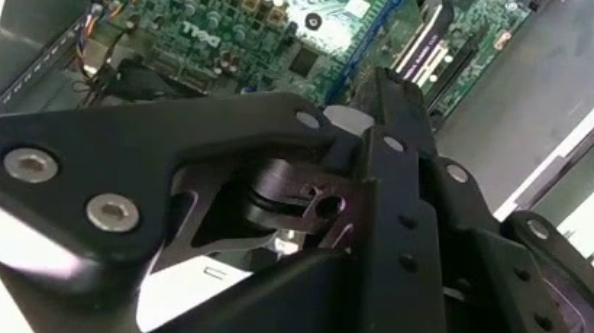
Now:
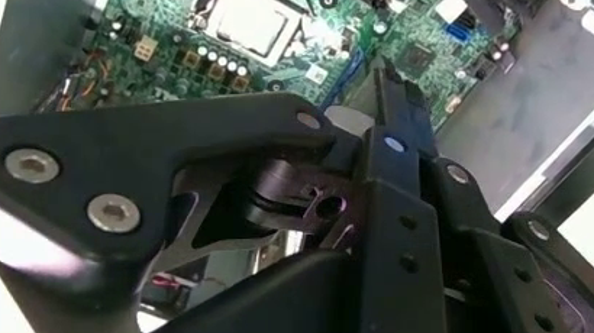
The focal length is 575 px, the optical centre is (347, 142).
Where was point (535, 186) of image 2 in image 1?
out of view
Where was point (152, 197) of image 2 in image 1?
on the gripper
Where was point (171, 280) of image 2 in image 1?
hidden
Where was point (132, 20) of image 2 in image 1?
out of view
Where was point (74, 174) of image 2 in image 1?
on the gripper
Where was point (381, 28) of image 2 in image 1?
out of view
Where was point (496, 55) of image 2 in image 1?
out of view
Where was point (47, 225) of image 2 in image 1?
on the gripper
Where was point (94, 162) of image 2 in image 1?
on the gripper
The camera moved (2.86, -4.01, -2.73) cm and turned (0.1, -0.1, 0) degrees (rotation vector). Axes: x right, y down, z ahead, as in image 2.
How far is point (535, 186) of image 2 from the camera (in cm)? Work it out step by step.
In image 1: out of view, so can't triangulate
Estimated depth ≈ 26.5 cm
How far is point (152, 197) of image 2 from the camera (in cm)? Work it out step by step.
In image 1: it moves with the camera, so can't triangulate
Estimated depth ≈ 7.8 cm
